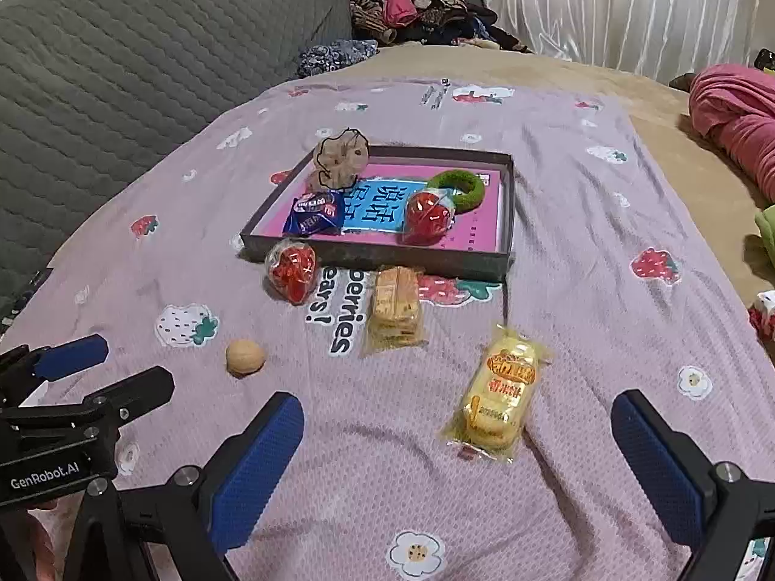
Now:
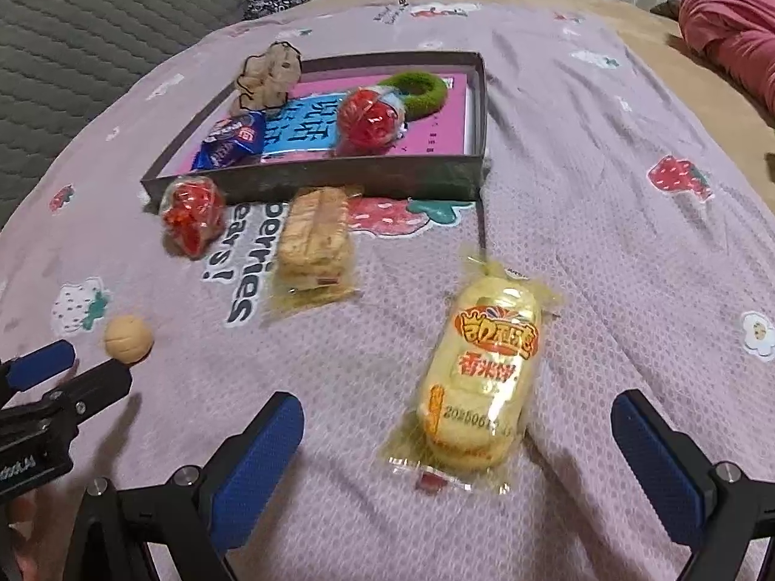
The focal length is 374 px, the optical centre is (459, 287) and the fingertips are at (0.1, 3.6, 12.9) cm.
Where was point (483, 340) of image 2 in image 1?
[503, 373]
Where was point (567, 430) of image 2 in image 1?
[550, 430]
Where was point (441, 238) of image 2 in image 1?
[478, 309]
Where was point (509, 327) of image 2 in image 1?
[518, 366]
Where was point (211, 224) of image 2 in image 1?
[311, 281]
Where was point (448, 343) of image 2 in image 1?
[482, 374]
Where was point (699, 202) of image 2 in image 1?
[666, 286]
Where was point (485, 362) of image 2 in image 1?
[503, 385]
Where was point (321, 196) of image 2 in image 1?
[398, 273]
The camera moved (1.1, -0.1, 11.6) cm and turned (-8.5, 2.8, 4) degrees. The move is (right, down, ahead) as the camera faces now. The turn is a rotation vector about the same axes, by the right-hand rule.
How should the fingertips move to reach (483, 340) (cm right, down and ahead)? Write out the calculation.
Match in image 1: (503, 373)
Lens distortion: too large to triangulate
Estimated depth ≈ 14.9 cm
Right of the camera = (x − centre x) × depth / focal length = (483 − 459) × 14.9 / 374 = 1.0 cm
Down from the camera = (y − centre y) × depth / focal length = (340 − 287) × 14.9 / 374 = 2.1 cm
From the fingertips = (right, down, depth) − fingertips = (1.0, 2.1, 14.9) − (0.1, 3.6, 12.9) = (0.9, -1.5, 2.0) cm
Would closing now pinch that exact spot? no
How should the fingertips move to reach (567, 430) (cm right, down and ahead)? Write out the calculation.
Match in image 1: (550, 430)
Lens distortion: small
Corrected for the turn = (550, 430) rotated by (8.5, -2.8, -4) degrees = (535, 363)
Disparity in y = 363 − 430 = -67 px
Pixels from centre = 363 − 287 = 76 px
Depth = (focal length × move down − pixels from centre × move ahead) / disparity = (374 × (-0.1) − 76 × 11.6) / (-67) = (-37.4 − 881.6) / (-67) = -919 / (-67) = 13.7 cm
Right of the camera ≈ 4.3 cm
Down from the camera ≈ 5.7 cm
From the fingertips = (right, down, depth) − fingertips = (4.3, 5.7, 13.7) − (0.1, 3.6, 12.9) = (4.2, 2.1, 0.8) cm
Would closing now pinch that exact spot? no
